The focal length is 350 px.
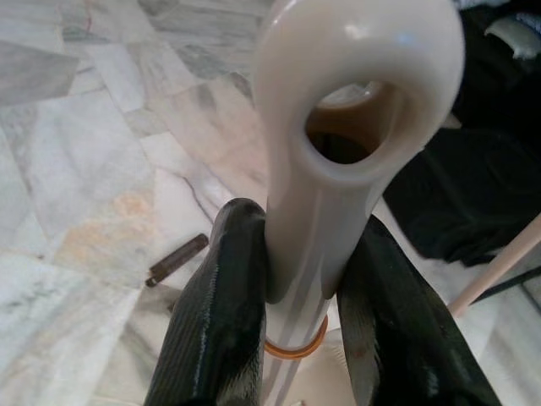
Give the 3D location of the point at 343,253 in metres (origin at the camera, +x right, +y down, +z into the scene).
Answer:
(0.015, 0.011, 0.074)

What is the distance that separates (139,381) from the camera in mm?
689

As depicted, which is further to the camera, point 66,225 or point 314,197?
point 66,225

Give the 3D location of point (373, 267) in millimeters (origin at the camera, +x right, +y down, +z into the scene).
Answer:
(20, 13, 69)

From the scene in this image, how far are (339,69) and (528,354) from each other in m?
1.252

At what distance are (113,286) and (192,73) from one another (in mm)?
817

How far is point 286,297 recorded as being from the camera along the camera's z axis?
0.087 metres

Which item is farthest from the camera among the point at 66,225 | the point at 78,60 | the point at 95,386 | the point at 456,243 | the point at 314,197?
the point at 78,60

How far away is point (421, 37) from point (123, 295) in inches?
32.70

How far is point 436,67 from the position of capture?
0.067m

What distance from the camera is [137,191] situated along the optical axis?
0.923 meters

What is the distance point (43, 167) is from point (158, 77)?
0.497 m

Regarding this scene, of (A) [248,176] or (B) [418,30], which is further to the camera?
(A) [248,176]

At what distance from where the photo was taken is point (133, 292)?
2.559ft

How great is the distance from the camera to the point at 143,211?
0.897 metres

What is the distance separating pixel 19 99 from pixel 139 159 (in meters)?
0.383

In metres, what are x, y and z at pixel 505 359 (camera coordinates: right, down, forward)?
(0.636, 0.433, 0.950)

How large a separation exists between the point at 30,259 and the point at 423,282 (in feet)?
2.967

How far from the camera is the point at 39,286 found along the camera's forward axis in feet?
2.410

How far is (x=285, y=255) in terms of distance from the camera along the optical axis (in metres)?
0.075

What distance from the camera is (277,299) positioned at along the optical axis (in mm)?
89

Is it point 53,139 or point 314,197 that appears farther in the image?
point 53,139

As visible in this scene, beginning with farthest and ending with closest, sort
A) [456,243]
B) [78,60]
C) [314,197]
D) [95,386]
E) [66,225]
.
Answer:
[78,60] → [456,243] → [66,225] → [95,386] → [314,197]
